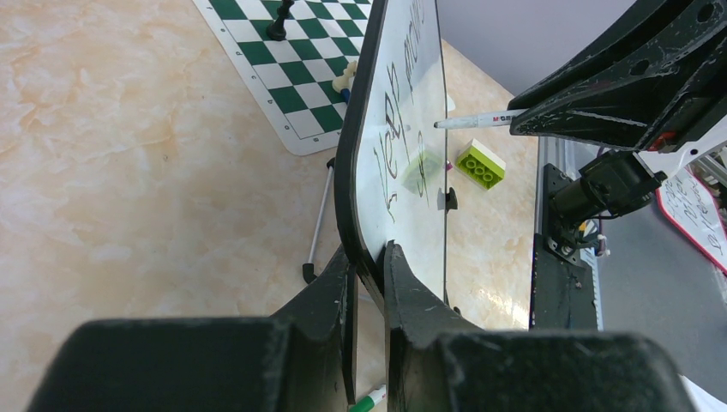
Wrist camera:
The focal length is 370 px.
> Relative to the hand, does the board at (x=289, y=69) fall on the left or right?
left
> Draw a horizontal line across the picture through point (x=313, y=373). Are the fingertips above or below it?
above
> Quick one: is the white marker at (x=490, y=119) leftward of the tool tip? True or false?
false
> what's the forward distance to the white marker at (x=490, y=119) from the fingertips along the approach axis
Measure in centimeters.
roughly 13.2 centimeters
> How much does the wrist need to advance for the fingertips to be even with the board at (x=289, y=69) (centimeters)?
roughly 34.8 centimeters
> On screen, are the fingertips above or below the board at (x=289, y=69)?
below
